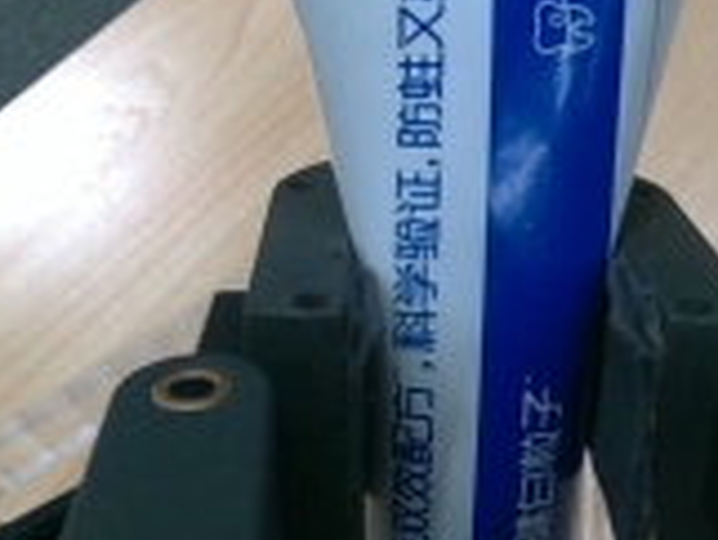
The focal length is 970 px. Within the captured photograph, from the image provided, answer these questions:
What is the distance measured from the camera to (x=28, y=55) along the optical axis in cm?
130.2

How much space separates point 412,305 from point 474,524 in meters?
0.021

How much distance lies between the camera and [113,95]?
0.320 metres

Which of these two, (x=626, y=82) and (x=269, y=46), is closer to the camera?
(x=626, y=82)

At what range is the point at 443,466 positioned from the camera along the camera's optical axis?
90 millimetres

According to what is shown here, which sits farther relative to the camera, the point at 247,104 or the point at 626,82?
the point at 247,104

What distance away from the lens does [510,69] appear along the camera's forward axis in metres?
0.083

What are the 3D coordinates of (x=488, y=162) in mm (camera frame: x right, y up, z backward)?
(12, 10, -85)

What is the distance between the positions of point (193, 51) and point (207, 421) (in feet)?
0.880

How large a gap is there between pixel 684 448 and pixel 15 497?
0.205m

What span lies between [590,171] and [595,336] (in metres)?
0.016

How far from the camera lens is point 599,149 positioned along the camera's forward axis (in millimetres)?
86

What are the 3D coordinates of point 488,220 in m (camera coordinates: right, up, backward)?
(0.012, 0.004, -0.086)

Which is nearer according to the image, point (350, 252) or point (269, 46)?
point (350, 252)

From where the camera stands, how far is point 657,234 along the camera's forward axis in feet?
0.306

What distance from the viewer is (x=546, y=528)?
0.092 m

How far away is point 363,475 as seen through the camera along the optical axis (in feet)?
0.291

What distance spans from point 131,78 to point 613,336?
0.868 feet

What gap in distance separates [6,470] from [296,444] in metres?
0.191

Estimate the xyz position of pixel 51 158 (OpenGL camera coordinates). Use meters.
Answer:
(-0.097, 0.035, -0.309)

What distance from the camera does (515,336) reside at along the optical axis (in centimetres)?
8.8
